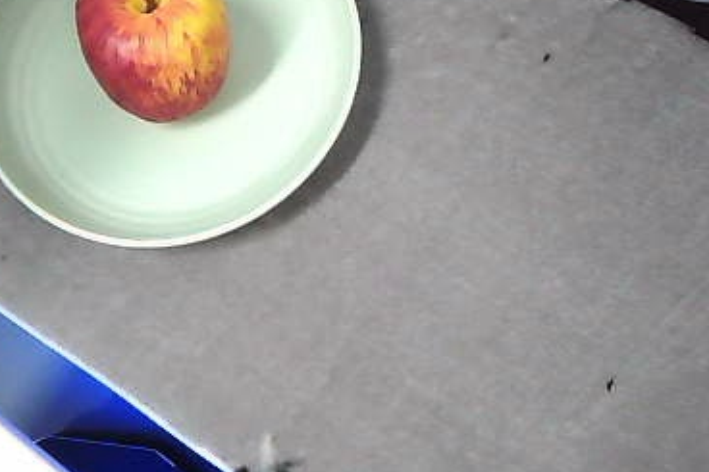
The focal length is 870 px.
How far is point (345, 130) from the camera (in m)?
0.439
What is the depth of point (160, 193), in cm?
43.7
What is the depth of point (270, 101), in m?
0.442
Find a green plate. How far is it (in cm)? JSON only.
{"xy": [118, 180], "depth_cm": 44.2}
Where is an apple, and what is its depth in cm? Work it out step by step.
Pixel: (153, 16)
Edges: (89, 67), (223, 0)
Span in the image = sqrt((223 - 89)^2 + (67 - 0)^2) = 150 px
Physical span: about 6.9 cm
Depth = focal length * physical span / span in the image = 870 * 6.9 / 150 = 40.0 cm
